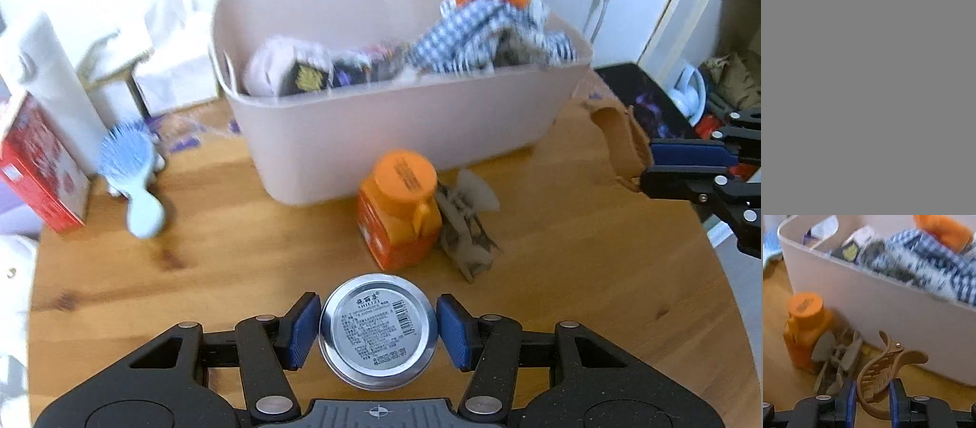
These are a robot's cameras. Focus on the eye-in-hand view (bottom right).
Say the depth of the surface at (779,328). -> Approximately 34 centimetres.
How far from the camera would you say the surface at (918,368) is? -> Its depth is about 30 centimetres.
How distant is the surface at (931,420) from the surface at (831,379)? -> 20 centimetres or so.
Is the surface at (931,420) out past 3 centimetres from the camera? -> Yes
